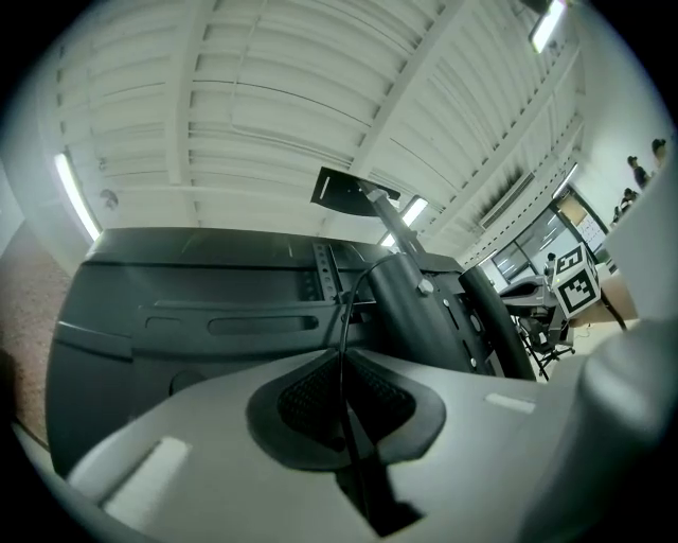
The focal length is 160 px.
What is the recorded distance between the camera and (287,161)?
1164 mm

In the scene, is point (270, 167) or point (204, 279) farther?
point (270, 167)

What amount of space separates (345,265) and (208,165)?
1.548m

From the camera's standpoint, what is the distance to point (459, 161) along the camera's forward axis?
141.4 centimetres

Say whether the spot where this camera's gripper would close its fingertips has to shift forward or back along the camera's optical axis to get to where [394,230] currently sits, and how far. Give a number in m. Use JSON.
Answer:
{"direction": "forward", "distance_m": 0.156}

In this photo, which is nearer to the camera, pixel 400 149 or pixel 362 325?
pixel 362 325

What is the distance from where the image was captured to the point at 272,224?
1.670 m

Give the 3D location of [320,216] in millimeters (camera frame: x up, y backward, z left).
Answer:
(642, -1757, 192)

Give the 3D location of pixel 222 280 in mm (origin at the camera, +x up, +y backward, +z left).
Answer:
(-11, -197, 161)

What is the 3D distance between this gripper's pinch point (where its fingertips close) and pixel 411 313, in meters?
0.054

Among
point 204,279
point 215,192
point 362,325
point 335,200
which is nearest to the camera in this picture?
point 362,325

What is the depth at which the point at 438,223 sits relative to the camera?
2.195 meters

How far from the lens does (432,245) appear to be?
278.2cm

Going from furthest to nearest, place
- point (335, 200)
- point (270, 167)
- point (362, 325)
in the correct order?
point (270, 167)
point (335, 200)
point (362, 325)

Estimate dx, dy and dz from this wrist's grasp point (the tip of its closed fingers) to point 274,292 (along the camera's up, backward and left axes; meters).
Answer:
(0.026, -0.107, 0.096)

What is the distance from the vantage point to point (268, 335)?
4.18 inches

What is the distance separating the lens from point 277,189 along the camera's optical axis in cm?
135.3

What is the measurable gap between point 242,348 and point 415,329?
12.4 cm

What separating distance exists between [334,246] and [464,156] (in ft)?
7.438

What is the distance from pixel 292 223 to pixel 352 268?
5.314 feet

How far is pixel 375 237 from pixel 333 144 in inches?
48.81

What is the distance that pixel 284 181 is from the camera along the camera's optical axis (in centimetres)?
131.2

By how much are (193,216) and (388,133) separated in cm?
191.1

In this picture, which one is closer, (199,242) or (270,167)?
(199,242)

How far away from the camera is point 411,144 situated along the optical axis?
121.6cm

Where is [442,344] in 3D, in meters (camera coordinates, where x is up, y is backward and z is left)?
(-0.051, -0.097, -0.076)

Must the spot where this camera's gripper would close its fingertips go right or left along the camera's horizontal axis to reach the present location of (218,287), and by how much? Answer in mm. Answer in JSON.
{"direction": "left", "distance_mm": 169}
